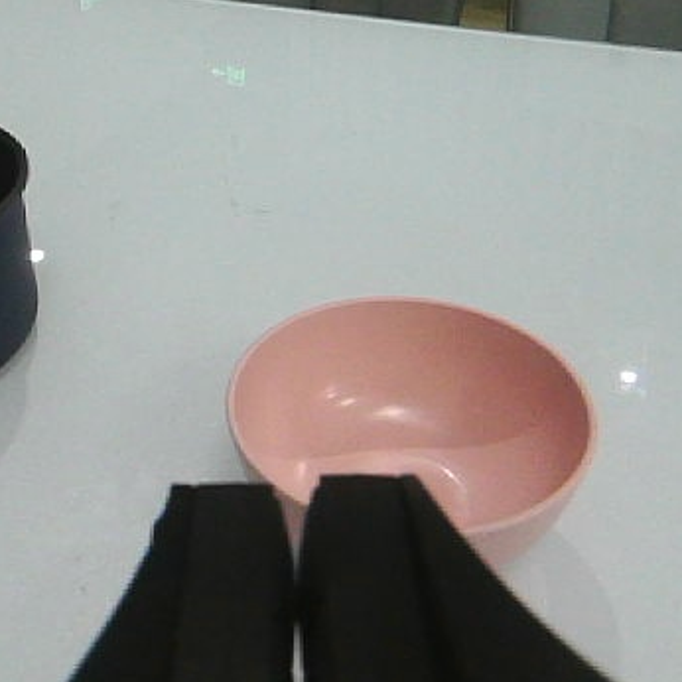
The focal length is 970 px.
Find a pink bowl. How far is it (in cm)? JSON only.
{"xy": [432, 391], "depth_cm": 41.2}
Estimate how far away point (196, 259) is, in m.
0.55
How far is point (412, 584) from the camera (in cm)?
9.2
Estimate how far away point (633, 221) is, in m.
0.58
